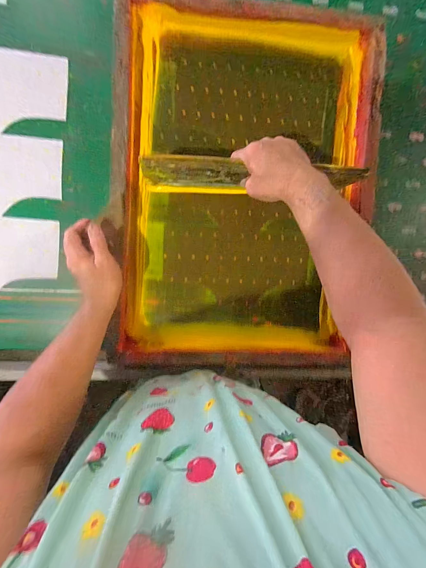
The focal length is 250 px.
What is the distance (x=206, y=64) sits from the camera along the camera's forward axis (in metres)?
0.502

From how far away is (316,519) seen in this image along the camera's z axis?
0.177 meters

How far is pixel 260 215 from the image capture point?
53.5cm

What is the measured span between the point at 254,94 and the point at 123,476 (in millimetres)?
665

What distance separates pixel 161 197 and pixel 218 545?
49.9 centimetres

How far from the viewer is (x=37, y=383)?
325 millimetres

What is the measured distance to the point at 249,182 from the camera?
403mm

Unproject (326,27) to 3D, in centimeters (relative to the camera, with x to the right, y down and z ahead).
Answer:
(23.0, -52.4, 51.5)

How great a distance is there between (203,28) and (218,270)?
0.484 meters

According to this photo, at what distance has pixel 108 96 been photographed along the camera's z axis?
0.494 metres

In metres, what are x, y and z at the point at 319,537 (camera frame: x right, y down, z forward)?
(0.069, 0.166, 0.167)

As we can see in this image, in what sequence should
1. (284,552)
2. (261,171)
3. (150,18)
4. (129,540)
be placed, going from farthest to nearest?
(150,18)
(261,171)
(129,540)
(284,552)

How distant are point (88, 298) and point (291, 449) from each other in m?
0.346

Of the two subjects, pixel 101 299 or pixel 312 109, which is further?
pixel 312 109

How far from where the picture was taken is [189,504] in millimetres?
209

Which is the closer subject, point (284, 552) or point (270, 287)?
point (284, 552)

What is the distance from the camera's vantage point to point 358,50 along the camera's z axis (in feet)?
1.701

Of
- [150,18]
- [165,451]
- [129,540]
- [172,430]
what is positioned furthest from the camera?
[150,18]

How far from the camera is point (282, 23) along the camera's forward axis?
514 mm

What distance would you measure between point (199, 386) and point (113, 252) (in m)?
0.290

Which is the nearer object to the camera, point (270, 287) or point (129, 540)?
point (129, 540)

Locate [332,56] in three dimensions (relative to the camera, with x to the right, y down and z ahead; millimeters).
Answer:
(248, -477, 529)

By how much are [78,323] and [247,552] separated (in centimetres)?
33.4
